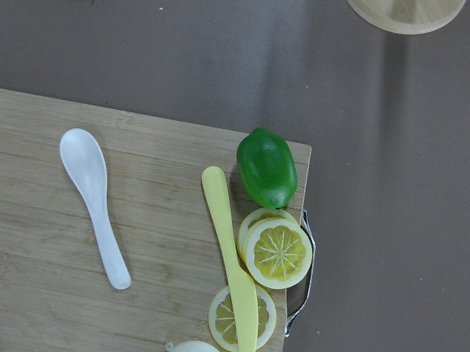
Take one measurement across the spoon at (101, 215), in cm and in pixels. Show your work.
Physical size ~ 15.1 cm
Endpoints: (72, 129), (125, 287)
Size in pixels = sqrt((125 - 72)**2 + (287 - 129)**2) = 167 px
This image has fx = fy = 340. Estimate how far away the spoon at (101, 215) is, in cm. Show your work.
Distance from the camera = focal length * physical size / size in pixels = 340 * 15.1 / 167 = 30.7 cm
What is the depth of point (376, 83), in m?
0.36
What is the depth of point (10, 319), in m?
0.30
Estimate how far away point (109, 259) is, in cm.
29.7
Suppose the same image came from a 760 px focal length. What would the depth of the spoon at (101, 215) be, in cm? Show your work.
Distance from the camera = focal length * physical size / size in pixels = 760 * 15.1 / 167 = 68.7 cm
